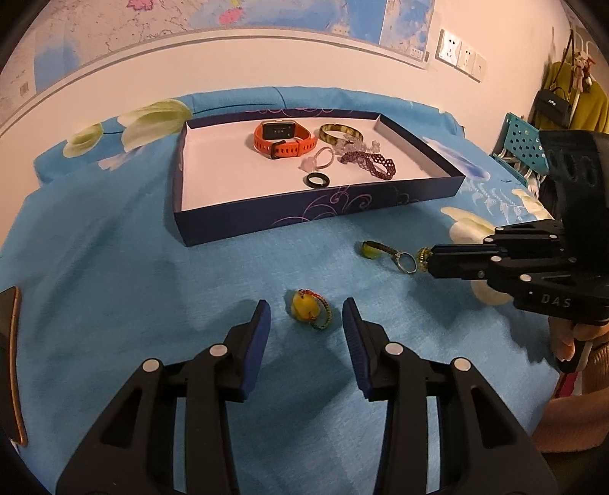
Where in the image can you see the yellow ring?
[308,308]

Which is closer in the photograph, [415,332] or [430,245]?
[415,332]

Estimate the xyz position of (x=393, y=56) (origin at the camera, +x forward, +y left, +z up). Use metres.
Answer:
(0.341, -0.181, 0.392)

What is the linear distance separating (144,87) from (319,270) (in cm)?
37.4

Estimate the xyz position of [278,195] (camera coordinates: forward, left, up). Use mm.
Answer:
(150, 18, 33)

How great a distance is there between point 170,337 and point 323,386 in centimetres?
8.8

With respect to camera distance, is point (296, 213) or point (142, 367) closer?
point (142, 367)

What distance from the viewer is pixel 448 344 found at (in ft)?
0.410

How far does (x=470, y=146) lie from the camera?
0.432 metres

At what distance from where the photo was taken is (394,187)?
0.189m

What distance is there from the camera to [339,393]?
10.4cm

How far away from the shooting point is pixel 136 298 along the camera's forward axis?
0.118 meters

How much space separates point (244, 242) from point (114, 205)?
0.146m

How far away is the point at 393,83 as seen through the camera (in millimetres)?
395

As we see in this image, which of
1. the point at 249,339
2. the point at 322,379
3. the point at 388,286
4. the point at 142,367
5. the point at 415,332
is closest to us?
the point at 142,367

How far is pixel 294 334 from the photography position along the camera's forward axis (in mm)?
123

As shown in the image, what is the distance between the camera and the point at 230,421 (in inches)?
3.40
